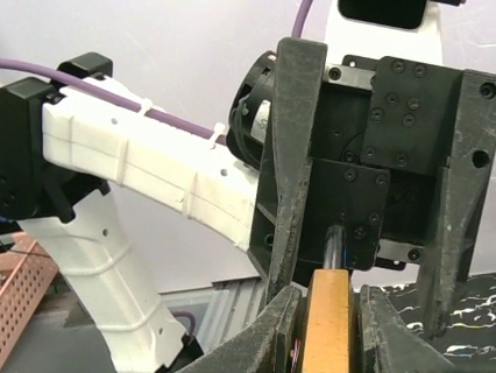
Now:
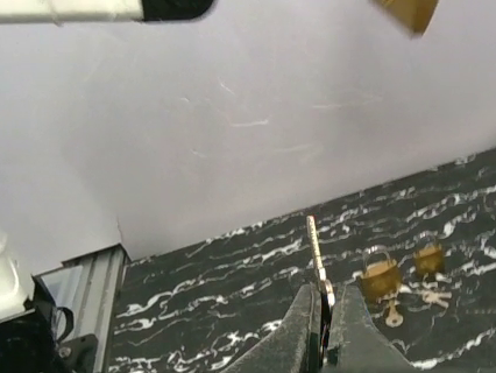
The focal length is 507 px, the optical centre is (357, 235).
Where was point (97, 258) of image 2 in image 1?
[242, 284]
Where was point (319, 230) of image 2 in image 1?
[461, 309]
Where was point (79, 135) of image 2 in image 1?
hidden
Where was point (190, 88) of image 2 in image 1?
hidden
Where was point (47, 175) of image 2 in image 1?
hidden
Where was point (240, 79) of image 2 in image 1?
hidden
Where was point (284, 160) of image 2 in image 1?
hidden
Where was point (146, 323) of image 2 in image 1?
out of view
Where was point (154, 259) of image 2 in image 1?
hidden
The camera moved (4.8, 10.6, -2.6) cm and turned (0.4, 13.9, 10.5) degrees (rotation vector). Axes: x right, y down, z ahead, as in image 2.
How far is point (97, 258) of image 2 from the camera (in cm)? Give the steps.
Same point in image 1: (242, 284)
Lens distortion: small
Corrected for the turn = (242, 284) rotated by (-0.4, -13.9, -10.5) degrees = (116, 326)
Shift in y = 326 - 258 = 68 px
Pixels from centre = 326 - 235 = 91 px
Depth = (focal length * move down - pixels from centre * move ahead) / shift = (507 * 10.6 - 91 * (-2.6)) / 68 = (5374.2 - (-236.6)) / 68 = 5610.8 / 68 = 82.5 cm
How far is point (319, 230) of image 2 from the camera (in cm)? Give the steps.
Same point in image 1: (461, 309)
Lens distortion: small
Corrected for the turn = (461, 309) rotated by (-0.4, -13.9, -10.5) degrees = (349, 302)
Shift in y = 302 - 230 = 72 px
Pixels from centre = 302 - 235 = 67 px
Depth = (focal length * move down - pixels from centre * move ahead) / shift = (507 * 10.6 - 67 * (-2.6)) / 72 = (5374.2 - (-174.2)) / 72 = 5548.4 / 72 = 77.1 cm
